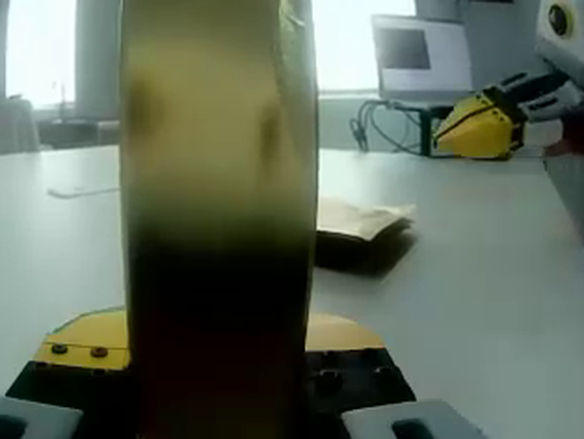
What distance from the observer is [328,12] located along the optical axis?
1690 mm

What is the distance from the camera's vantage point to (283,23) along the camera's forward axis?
0.068m

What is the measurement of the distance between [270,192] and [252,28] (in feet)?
0.100

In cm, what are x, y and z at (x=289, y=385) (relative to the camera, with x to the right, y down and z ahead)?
(0.1, 3.6, 8.1)

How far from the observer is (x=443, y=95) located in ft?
3.761

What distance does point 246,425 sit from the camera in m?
0.081

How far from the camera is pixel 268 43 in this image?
0.068m

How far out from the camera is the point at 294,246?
77 millimetres

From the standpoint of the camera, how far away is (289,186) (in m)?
0.074

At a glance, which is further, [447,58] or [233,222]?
[447,58]

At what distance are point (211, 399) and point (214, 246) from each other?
0.035m

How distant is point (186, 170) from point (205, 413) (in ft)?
0.175

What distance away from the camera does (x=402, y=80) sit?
3.623ft

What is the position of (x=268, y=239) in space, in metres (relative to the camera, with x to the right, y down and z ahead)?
(-0.004, 0.004, 0.075)

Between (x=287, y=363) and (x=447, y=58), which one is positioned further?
(x=447, y=58)
